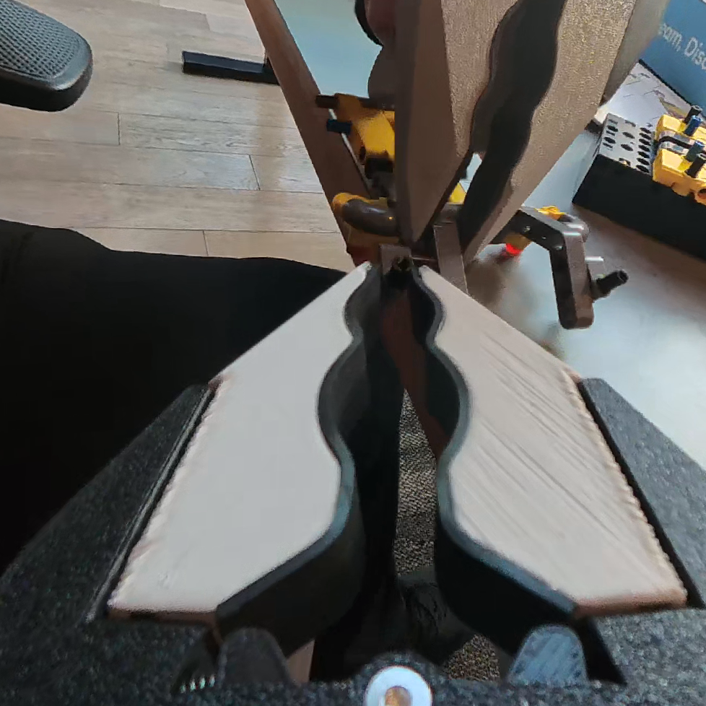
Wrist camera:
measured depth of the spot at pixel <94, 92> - 1.56 meters
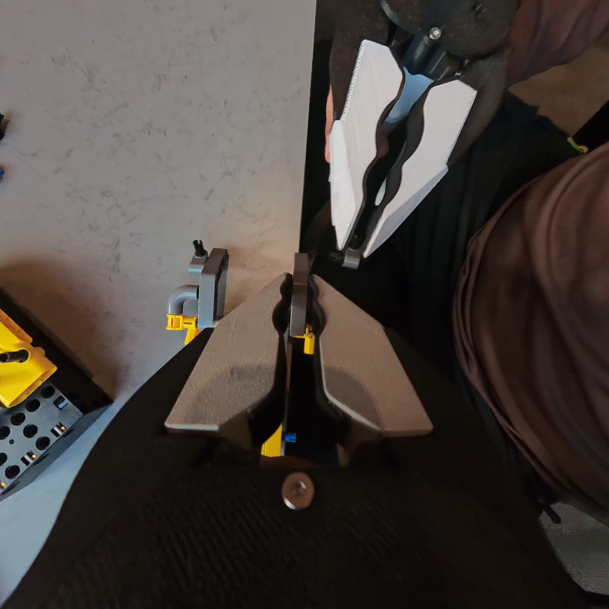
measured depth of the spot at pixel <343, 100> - 0.13 meters
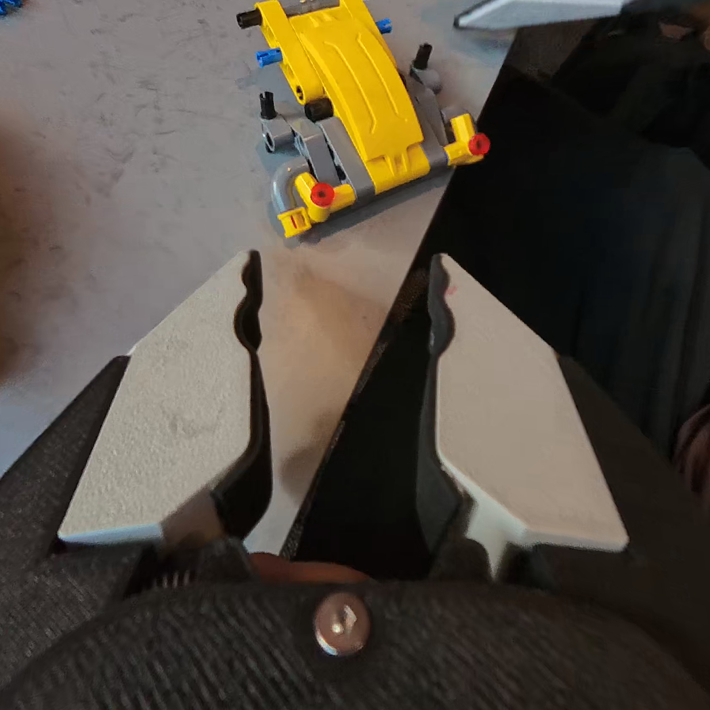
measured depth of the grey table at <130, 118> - 0.16 meters
